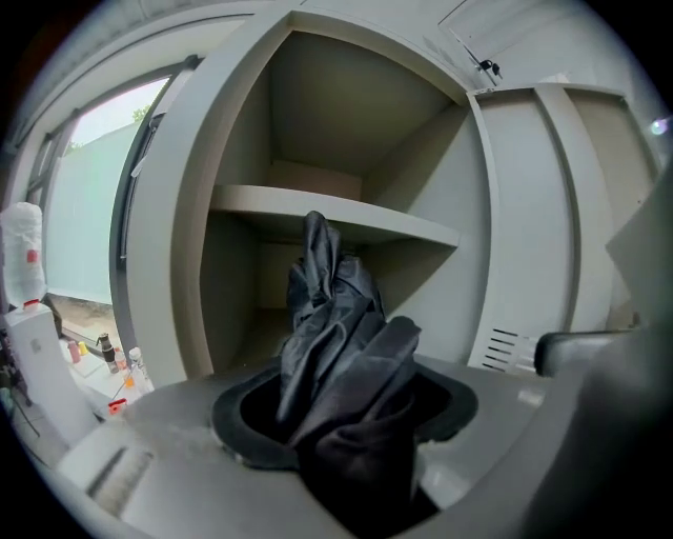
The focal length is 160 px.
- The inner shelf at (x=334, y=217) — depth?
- 13.2 cm.
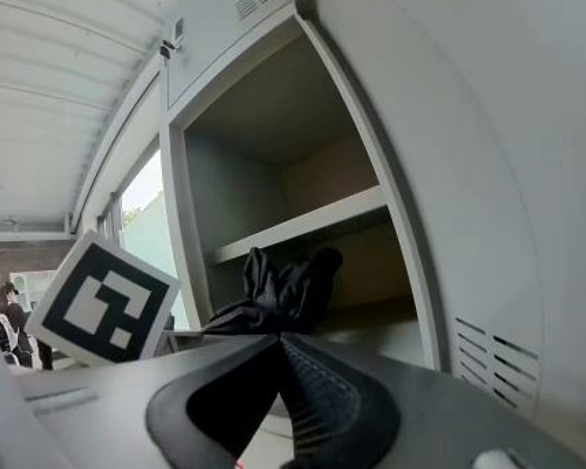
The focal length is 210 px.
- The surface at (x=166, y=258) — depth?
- 163.7 cm.
